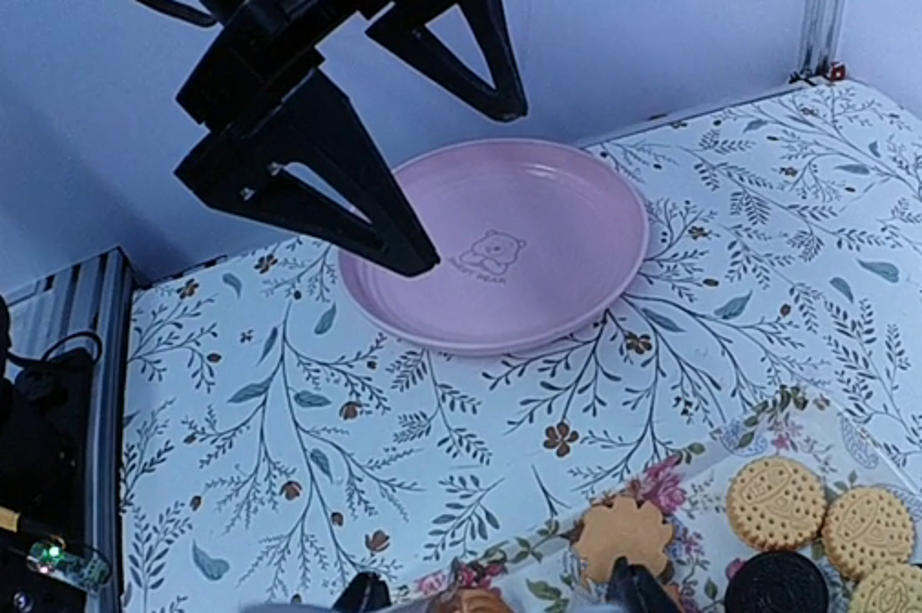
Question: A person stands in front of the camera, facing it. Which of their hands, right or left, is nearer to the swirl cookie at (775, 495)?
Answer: left

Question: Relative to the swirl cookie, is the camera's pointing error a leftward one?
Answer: yes

